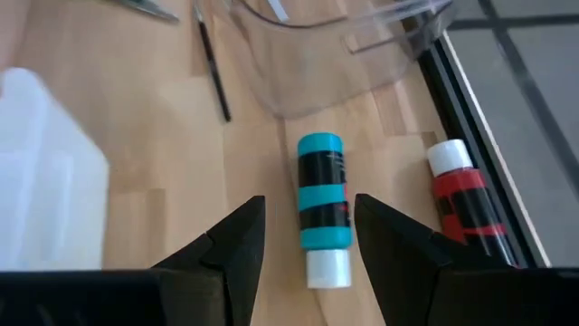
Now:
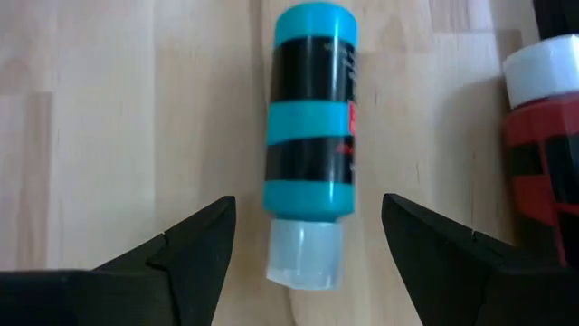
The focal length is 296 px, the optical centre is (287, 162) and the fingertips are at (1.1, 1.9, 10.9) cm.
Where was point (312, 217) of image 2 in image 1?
[330, 247]
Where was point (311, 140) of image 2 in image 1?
[324, 205]
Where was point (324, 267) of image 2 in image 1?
[340, 274]
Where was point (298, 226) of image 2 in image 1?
[323, 252]
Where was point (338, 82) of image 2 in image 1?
[336, 174]
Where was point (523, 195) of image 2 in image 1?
[447, 226]
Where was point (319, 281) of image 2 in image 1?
[338, 281]
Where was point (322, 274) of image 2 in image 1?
[339, 278]
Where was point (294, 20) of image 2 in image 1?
[308, 143]
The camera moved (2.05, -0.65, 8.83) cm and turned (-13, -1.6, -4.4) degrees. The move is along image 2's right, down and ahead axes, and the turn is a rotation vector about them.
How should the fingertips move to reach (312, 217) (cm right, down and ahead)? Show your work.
Same point in image 1: (330, 247)
Lens distortion: small
Without the rotation = (330, 247) rotated by (13, 1.6, 4.4) degrees = (333, 181)
Shift in y = 181 - 217 = -36 px
Pixels from centre = 181 - 162 = 19 px
Depth = (focal length × move down - pixels from centre × move ahead) / shift = (296 × (-0.65) - 19 × 8.83) / (-36) = (-192.4 - 167.77) / (-36) = -360.17 / (-36) = 10.0 cm
Right of the camera = (x - centre x) × depth / focal length = (312 - 287) × 10.0 / 296 = 0.8 cm
Down from the camera = (y - centre y) × depth / focal length = (217 - 162) × 10.0 / 296 = 1.9 cm
Offset = (right, down, depth) - fingertips = (0.8, 1.9, 10.0) - (1.1, 1.9, 10.9) = (-0.3, 0.0, -0.9) cm
Is that point where the fingertips would close? yes
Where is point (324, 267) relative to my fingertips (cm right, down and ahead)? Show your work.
Same point in image 1: (340, 274)
Lens distortion: small
Without the rotation = (340, 274) rotated by (13, 1.6, 4.4) degrees = (339, 206)
Shift in y = 206 - 267 = -61 px
Pixels from centre = 206 - 162 = 44 px
Depth = (focal length × move down - pixels from centre × move ahead) / shift = (296 × (-0.65) - 44 × 8.83) / (-61) = (-192.4 - 388.52) / (-61) = -580.92 / (-61) = 9.5 cm
Right of the camera = (x - centre x) × depth / focal length = (324 - 287) × 9.5 / 296 = 1.2 cm
Down from the camera = (y - centre y) × depth / focal length = (267 - 162) × 9.5 / 296 = 3.4 cm
Offset = (right, down, depth) - fingertips = (1.2, 3.4, 9.5) - (1.1, 1.9, 10.9) = (0.1, 1.5, -1.4) cm
Is that point where the fingertips would close? yes
